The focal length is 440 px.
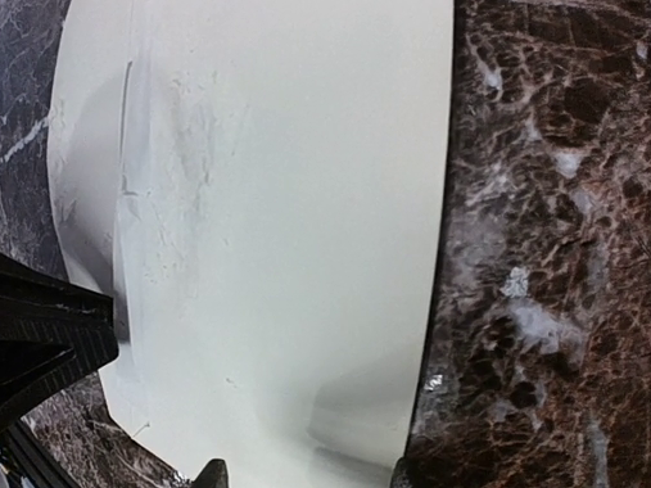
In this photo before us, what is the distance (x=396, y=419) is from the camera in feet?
0.306

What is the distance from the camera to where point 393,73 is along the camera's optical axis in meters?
0.085

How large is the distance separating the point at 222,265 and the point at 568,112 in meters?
0.090

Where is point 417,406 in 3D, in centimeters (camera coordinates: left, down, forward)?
(-2.0, 3.5, 9.1)

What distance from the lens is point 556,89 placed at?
0.228ft

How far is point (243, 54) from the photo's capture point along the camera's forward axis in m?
0.106

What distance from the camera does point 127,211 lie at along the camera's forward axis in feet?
0.461

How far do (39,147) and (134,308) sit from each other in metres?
0.110

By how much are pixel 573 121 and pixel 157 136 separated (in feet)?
0.373

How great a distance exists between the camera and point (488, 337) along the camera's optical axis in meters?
0.081

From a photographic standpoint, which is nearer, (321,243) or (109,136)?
(321,243)

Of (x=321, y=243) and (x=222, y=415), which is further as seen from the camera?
(x=222, y=415)

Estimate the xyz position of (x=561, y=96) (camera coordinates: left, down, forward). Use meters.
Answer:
(-0.043, -0.027, 0.069)

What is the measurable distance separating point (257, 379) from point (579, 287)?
0.271 ft

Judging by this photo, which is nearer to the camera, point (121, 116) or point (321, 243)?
point (321, 243)

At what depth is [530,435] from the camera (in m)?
0.078

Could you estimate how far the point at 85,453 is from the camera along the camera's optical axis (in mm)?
194

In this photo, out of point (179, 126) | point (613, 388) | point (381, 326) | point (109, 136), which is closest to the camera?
point (613, 388)

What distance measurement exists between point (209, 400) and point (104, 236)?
0.241ft

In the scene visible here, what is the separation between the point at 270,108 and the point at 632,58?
0.080 m

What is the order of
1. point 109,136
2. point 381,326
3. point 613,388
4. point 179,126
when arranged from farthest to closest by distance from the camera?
point 109,136 > point 179,126 > point 381,326 > point 613,388

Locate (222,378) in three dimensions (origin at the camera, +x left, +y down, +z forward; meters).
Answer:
(0.030, 0.039, 0.121)

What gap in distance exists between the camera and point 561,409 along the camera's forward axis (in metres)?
0.074
